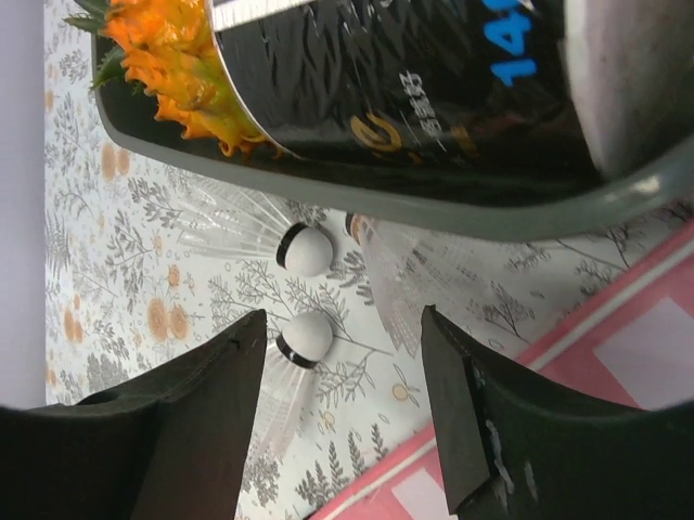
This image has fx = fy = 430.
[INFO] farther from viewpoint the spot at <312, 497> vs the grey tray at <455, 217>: spot at <312, 497>
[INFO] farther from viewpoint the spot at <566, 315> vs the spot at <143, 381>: spot at <566, 315>
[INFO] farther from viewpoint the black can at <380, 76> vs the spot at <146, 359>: spot at <146, 359>
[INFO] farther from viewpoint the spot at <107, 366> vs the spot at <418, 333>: spot at <107, 366>
